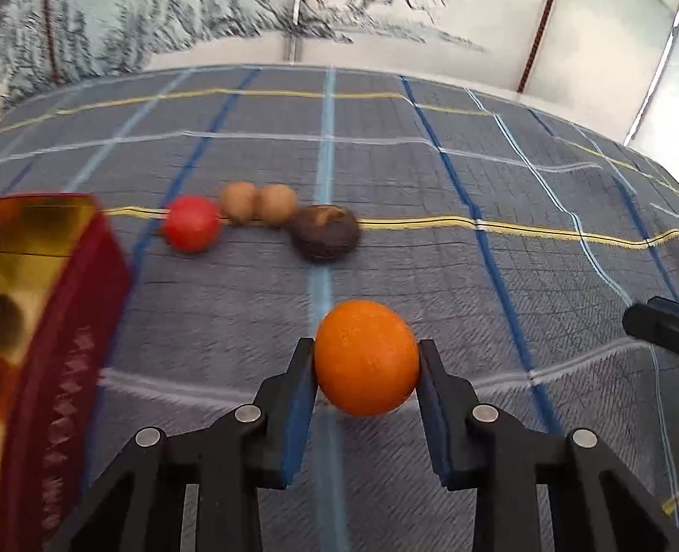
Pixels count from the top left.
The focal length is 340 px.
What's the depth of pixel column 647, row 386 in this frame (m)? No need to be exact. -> Pixel column 647, row 386 lies at roughly 0.14 m from the camera.
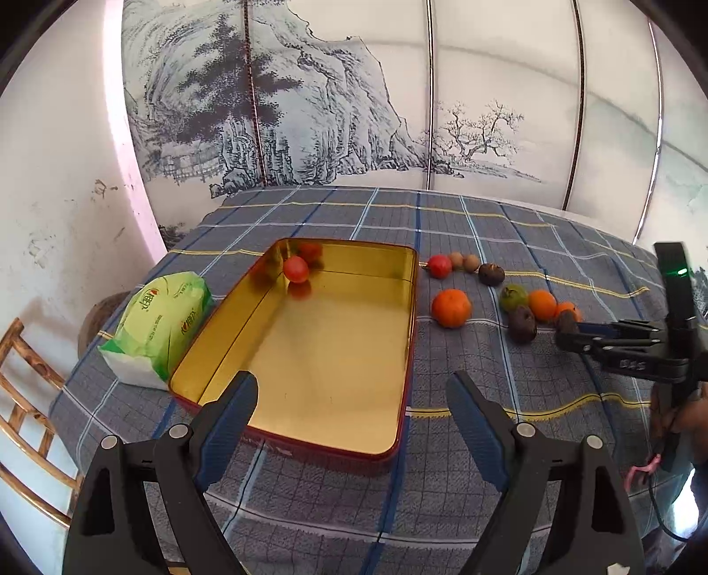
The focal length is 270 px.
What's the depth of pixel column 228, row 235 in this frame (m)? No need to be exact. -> Pixel column 228, row 235 lies at roughly 0.47 m from the camera.
